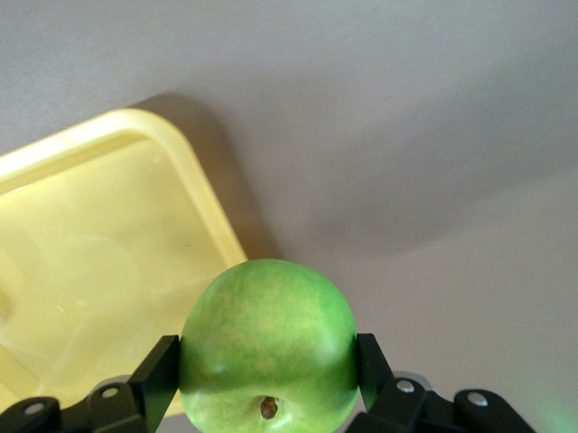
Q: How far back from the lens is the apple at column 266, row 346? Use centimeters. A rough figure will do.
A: 13 centimeters.
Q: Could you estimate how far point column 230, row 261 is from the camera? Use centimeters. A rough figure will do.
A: 25 centimeters.
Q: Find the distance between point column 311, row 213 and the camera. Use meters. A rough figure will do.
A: 0.26 meters.
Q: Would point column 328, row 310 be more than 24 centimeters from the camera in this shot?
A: No.
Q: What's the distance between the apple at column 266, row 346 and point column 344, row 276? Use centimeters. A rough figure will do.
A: 17 centimeters.
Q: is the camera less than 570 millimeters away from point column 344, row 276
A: Yes.
